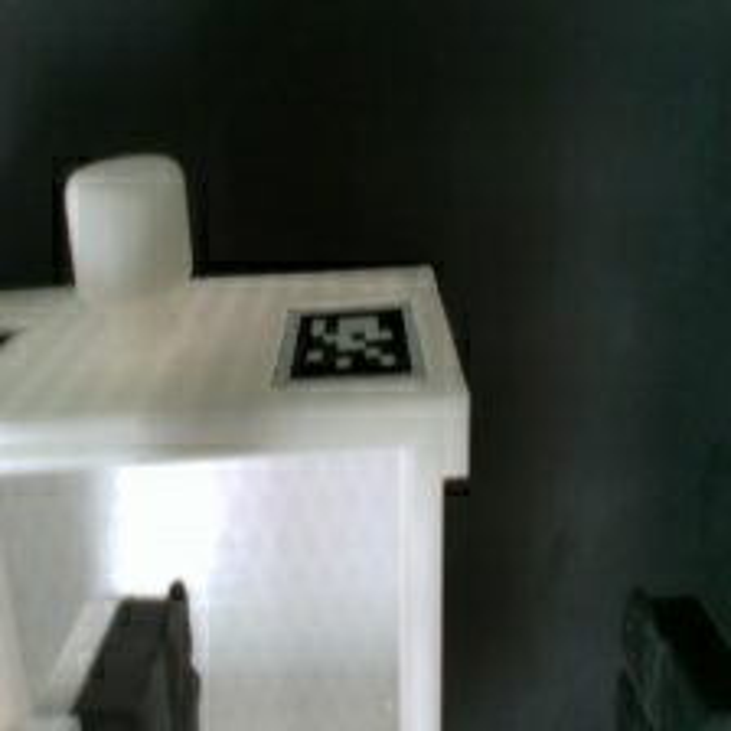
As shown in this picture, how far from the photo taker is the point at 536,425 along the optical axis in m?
0.125

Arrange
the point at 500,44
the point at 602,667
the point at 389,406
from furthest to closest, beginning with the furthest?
the point at 602,667 > the point at 500,44 > the point at 389,406

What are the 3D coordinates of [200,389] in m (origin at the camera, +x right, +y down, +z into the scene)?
(-0.027, 0.003, 0.082)

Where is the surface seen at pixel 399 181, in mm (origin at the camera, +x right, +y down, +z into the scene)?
(6, -22, 113)

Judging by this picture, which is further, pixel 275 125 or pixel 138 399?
pixel 275 125

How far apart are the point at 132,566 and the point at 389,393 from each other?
83mm

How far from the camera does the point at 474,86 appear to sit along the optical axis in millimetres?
110

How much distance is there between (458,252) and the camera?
0.116 meters

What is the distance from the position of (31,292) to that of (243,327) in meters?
0.054

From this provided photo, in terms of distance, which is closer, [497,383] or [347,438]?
[347,438]

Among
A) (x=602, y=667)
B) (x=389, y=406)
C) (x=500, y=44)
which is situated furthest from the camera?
(x=602, y=667)

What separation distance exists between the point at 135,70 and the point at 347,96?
44mm

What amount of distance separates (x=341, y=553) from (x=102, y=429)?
0.215 ft

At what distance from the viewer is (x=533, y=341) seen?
0.121 metres

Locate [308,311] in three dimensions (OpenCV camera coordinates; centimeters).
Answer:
(-1.3, -0.5, 10.4)

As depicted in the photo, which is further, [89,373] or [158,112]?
[158,112]

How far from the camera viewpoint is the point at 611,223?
0.380 ft

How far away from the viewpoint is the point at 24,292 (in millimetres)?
116

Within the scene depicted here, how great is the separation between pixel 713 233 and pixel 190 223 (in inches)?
4.61

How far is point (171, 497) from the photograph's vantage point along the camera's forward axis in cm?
12.5

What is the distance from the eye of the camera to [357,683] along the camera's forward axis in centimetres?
13.7

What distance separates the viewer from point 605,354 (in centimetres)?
12.2

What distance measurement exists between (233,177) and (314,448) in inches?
1.98
